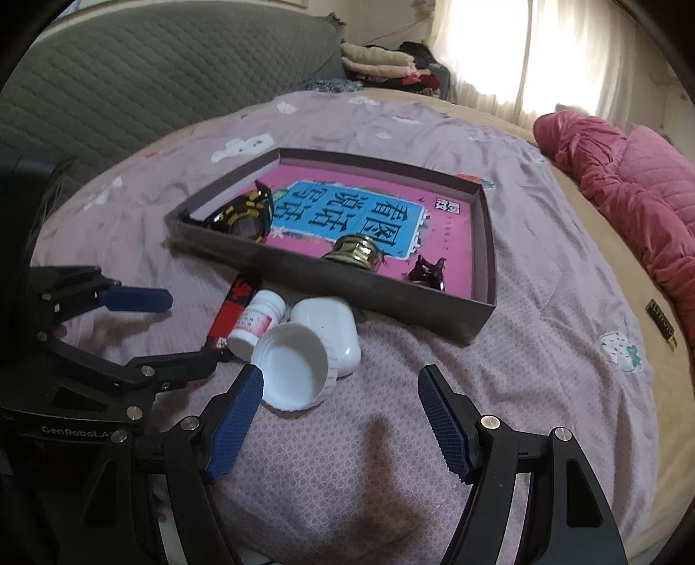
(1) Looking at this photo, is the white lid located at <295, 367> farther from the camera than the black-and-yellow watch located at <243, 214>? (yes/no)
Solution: No.
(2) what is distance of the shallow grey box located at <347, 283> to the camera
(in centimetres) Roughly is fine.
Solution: Around 18 centimetres.
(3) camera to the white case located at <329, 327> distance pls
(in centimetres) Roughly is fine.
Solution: Around 17 centimetres.
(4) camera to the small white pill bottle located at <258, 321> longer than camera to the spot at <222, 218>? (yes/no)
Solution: No.
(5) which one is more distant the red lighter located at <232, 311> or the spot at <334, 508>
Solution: The red lighter located at <232, 311>.
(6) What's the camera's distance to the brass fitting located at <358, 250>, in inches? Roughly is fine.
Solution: Around 7 inches.
